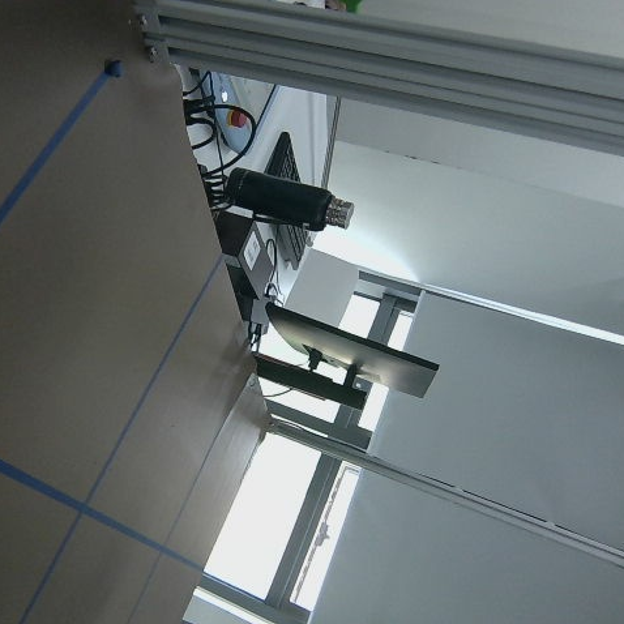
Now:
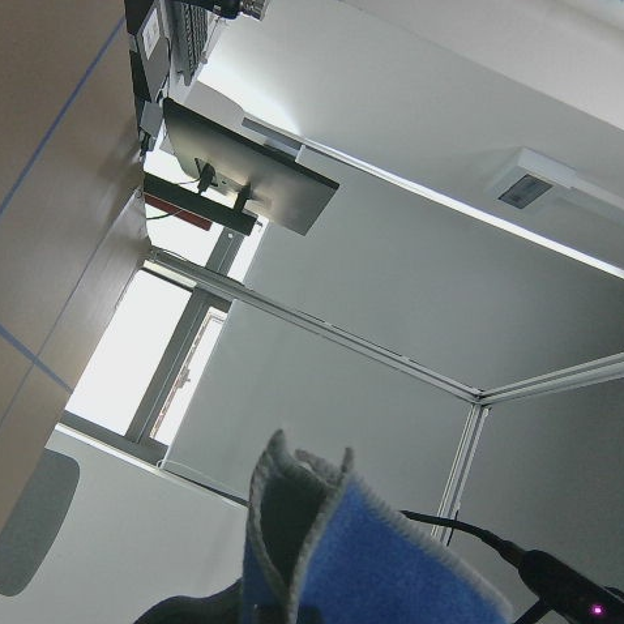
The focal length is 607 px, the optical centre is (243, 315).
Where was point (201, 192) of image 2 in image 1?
[313, 369]
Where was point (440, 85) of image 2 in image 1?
[555, 223]
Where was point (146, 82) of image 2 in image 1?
[252, 286]
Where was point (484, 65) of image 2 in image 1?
[599, 201]
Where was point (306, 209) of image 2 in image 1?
[414, 383]
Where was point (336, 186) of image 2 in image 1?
[435, 366]
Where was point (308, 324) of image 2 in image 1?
[437, 490]
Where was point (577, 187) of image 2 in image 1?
out of view
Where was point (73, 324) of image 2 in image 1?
[199, 508]
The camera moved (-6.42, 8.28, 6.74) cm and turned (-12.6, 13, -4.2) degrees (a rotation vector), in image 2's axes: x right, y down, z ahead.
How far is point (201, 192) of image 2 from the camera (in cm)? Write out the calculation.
Same point in image 1: (313, 369)
Lens distortion: small
Without the rotation = (313, 369) rotated by (12.6, -13, 4.2) degrees = (175, 234)
Disparity in y = 234 − 192 = 42 px
Pixels from centre = 234 − 315 = -81 px
Depth = (focal length × move down − pixels from centre × move ahead) ÷ disparity = (607 × 8.28 − (-81) × 6.74) ÷ 42 = (5025.96 − (-545.94)) ÷ 42 = 5571.9 ÷ 42 = 132.7 cm
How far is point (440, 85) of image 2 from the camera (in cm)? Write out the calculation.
Same point in image 1: (555, 223)
Lens distortion: small
Without the rotation = (555, 223) rotated by (12.6, -13, 4.2) degrees = (418, 112)
Disparity in y = 112 − 85 = 27 px
Pixels from centre = 112 − 315 = -203 px
Depth = (focal length × move down − pixels from centre × move ahead) ÷ disparity = (607 × 8.28 − (-203) × 6.74) ÷ 27 = (5025.96 − (-1368.22)) ÷ 27 = 6394.18 ÷ 27 = 236.8 cm
